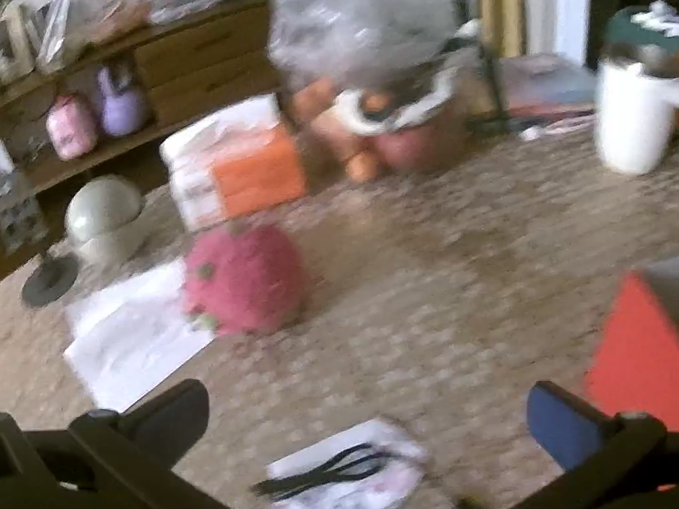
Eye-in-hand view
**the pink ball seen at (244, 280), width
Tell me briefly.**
Around 9.4 centimetres, I'd say.

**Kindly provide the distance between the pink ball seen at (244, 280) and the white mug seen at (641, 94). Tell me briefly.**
About 42.2 centimetres.

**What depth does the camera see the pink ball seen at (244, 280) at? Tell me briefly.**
Depth: 35.3 centimetres.

